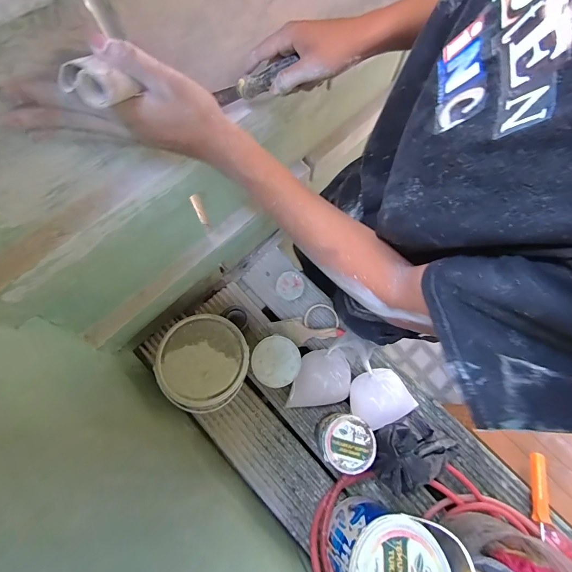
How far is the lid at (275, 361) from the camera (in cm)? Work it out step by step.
Opposite edges: (275, 334), (275, 389)
Actual size ≈ 12.0 cm
Apparent size = 389 - 334 = 55 px
Focal length ≈ 320 px
Distance = focal length * actual size / apparent size = 320 * 12.0 / 55 = 69.8 cm
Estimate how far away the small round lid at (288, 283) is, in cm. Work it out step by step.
Opposite edges: (290, 270), (290, 301)
Actual size ≈ 8.3 cm
Apparent size = 301 - 270 = 31 px
Distance = focal length * actual size / apparent size = 320 * 8.3 / 31 = 85.7 cm
